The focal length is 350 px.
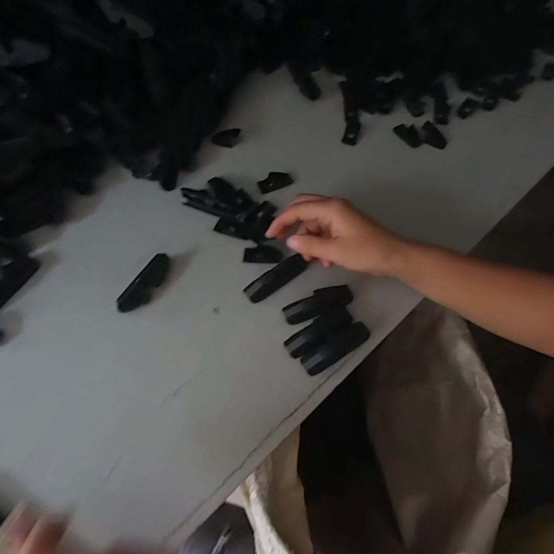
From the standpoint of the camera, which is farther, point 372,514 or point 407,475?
point 372,514

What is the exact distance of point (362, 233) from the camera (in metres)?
0.321

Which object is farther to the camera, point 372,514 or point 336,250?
point 372,514

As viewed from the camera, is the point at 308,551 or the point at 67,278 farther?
the point at 67,278

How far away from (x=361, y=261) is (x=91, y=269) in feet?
0.937

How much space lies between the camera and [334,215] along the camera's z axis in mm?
325

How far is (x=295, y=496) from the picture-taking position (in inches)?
13.46

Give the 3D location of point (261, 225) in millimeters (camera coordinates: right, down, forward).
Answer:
(-17, -59, 397)

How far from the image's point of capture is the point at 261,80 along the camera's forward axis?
1.601 feet

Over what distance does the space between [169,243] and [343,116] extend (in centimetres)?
29.7

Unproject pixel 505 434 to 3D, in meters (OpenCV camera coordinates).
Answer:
(0.240, 0.165, 0.366)

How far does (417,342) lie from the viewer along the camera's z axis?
0.493m

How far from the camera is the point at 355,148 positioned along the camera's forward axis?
46.2cm

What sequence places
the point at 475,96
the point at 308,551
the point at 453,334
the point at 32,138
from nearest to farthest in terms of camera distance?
the point at 308,551
the point at 32,138
the point at 453,334
the point at 475,96

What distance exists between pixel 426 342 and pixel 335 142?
0.976 feet

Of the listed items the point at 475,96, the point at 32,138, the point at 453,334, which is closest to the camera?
the point at 32,138

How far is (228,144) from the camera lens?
0.453m

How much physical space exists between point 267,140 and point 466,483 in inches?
18.47

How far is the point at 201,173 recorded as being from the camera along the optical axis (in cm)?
43.8

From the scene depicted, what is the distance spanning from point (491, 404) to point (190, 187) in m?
0.425

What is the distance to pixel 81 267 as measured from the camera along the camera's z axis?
380 millimetres

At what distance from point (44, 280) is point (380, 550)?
1.701 ft

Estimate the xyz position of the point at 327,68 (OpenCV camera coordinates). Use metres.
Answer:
(0.074, -0.306, 0.514)
